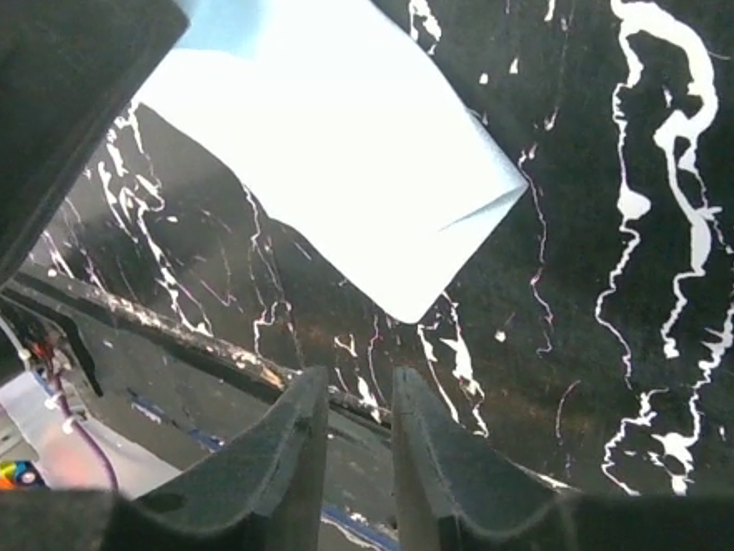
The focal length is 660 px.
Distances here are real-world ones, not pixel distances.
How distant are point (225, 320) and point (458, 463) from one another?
8.52 inches

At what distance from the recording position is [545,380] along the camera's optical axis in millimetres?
186

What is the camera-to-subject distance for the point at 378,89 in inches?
6.65

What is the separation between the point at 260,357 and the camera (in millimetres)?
288

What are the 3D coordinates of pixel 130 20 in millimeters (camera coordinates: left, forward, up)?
(49, 137, 53)

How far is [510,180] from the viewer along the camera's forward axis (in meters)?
0.158

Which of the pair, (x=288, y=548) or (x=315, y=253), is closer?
(x=288, y=548)

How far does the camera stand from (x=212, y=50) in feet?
0.643

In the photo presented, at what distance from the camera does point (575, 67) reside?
13.5cm

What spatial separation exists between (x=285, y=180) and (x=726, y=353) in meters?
0.135

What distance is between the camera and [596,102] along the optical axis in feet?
0.445

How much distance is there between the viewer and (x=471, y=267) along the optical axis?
0.181m

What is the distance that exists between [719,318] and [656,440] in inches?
1.77

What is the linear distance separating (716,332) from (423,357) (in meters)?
0.093

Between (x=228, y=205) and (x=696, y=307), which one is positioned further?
(x=228, y=205)

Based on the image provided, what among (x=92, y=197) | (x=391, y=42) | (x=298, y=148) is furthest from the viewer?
(x=92, y=197)

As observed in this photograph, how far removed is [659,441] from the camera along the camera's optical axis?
0.172 m

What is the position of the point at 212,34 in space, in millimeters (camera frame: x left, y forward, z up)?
(42, 179, 65)

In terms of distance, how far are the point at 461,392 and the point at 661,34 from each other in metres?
0.125

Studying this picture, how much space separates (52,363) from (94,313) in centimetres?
12.0

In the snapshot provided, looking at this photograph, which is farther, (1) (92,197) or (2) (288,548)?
(1) (92,197)

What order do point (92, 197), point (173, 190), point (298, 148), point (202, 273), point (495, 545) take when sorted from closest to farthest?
point (495, 545)
point (298, 148)
point (173, 190)
point (202, 273)
point (92, 197)

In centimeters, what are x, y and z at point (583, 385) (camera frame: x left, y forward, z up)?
(-5.9, 17.8, -3.0)
